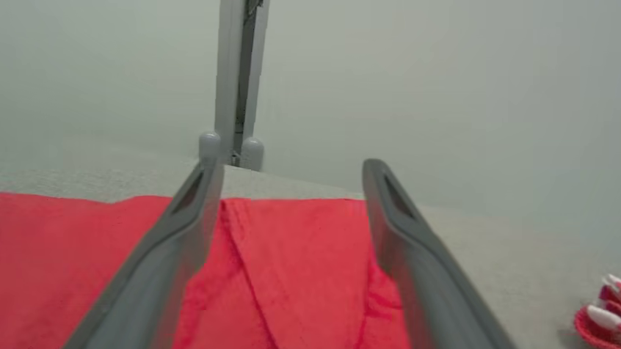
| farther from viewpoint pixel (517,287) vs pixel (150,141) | Pixel (150,141). |
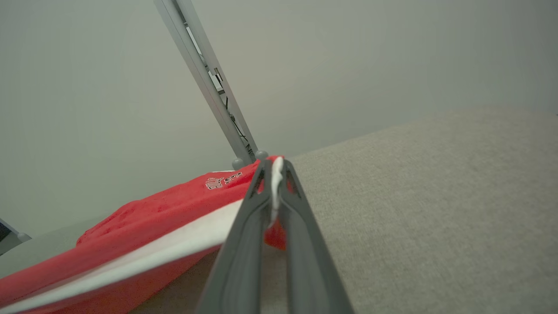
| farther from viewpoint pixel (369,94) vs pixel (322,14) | Pixel (369,94). |
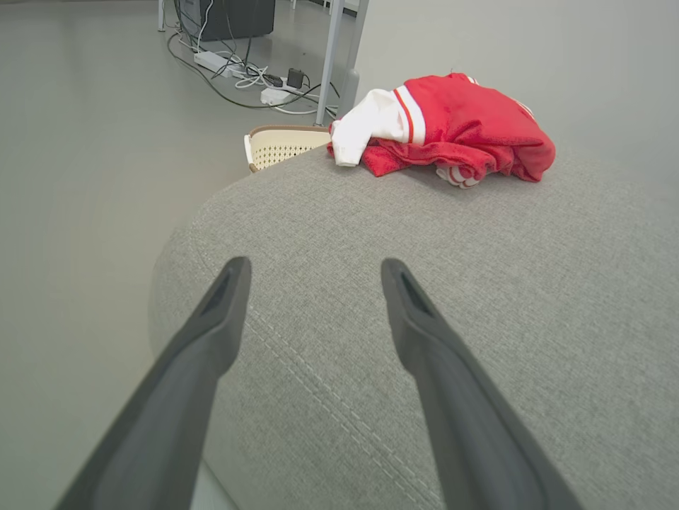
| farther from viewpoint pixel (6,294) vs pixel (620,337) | Pixel (6,294). |
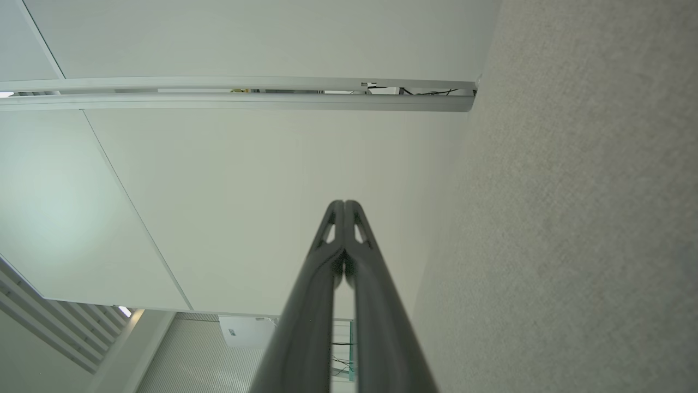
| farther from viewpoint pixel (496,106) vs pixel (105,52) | Pixel (105,52). |
